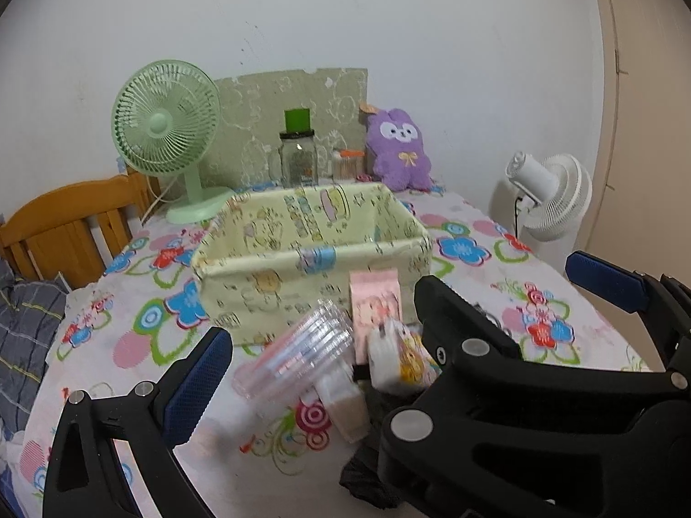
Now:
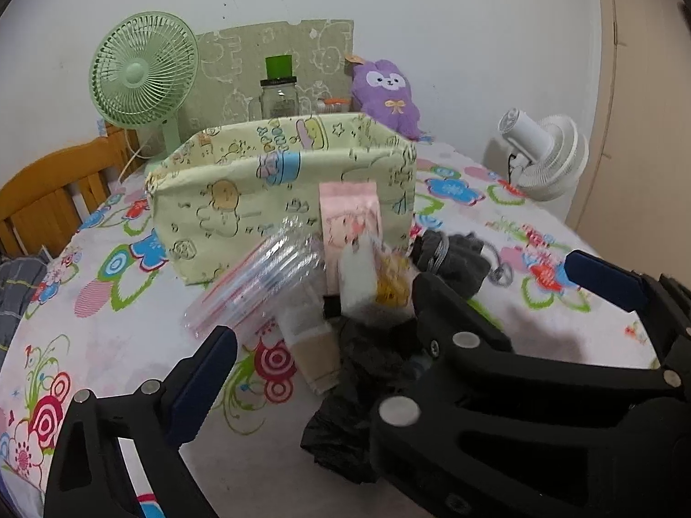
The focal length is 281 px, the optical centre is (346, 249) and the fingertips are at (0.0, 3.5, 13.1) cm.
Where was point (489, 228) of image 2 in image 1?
[494, 290]
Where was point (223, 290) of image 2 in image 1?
[270, 361]
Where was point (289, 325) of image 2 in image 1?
[326, 390]
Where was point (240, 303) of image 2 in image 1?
[285, 373]
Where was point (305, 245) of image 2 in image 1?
[339, 325]
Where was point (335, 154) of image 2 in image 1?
[363, 250]
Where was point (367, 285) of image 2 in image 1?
[393, 368]
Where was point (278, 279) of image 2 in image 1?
[317, 354]
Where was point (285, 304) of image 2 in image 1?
[322, 373]
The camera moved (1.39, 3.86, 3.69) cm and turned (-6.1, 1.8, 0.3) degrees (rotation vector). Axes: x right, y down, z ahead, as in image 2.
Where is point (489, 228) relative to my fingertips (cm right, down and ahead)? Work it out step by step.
Same point in image 1: (494, 290)
Lens distortion: too large to triangulate
Estimated depth ≈ 28.1 cm
Right of the camera ≈ 15.8 cm
Down from the camera ≈ -2.3 cm
Offset = (right, down, depth) - fingertips = (15.8, -2.3, 28.1) - (0.0, 3.5, 13.1) = (15.8, -5.8, 15.0) cm
Between the fingers? no
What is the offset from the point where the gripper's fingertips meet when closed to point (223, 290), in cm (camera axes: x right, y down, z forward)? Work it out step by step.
Same point in image 1: (270, 361)
Lens distortion: small
Corrected for the turn = (270, 361) rotated by (6.1, -1.8, -0.3) degrees = (264, 329)
Parallax in x = 264 - 223 = 41 px
Pixels from centre = 264 - 346 = -82 px
Depth = (focal length · move right - pixels from centre · move ahead) / parallax = (281 · 1.39 - (-82) · 3.69) / 41 = (390.59 - (-302.58)) / 41 = 693.17 / 41 = 16.9 cm
Right of the camera ≈ -8.0 cm
Down from the camera ≈ 2.7 cm
Offset = (right, down, depth) - fingertips = (-8.0, 2.7, 16.9) - (0.0, 3.5, 13.1) = (-8.0, -0.8, 3.8) cm
Between the fingers? no
